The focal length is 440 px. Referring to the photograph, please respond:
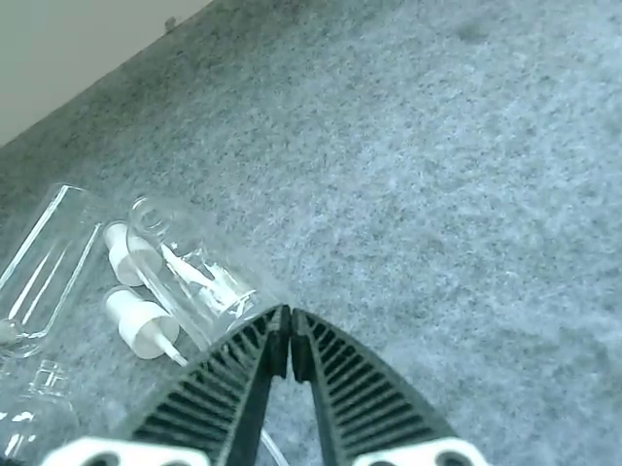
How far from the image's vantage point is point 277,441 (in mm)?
170

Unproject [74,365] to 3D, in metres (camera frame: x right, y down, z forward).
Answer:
(-0.130, 0.070, 0.231)

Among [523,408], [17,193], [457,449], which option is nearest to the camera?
[457,449]

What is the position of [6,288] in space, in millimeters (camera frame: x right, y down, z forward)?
(-206, 36, 286)

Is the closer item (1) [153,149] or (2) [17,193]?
(1) [153,149]

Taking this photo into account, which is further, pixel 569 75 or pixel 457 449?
pixel 569 75

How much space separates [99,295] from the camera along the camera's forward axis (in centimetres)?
25.0

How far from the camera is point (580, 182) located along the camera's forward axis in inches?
6.84

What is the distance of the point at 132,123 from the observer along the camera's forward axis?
0.329 metres

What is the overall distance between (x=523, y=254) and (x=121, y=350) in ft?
0.637

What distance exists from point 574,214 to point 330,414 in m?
0.133

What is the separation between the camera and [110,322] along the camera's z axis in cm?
23.7

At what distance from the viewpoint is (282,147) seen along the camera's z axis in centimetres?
25.3

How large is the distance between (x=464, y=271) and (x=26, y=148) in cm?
38.0

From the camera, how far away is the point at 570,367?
0.144 meters

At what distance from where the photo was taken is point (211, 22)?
0.354m

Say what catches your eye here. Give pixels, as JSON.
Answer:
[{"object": "clear bottle", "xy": [186, 277]}]

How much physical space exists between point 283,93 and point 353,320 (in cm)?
16.1
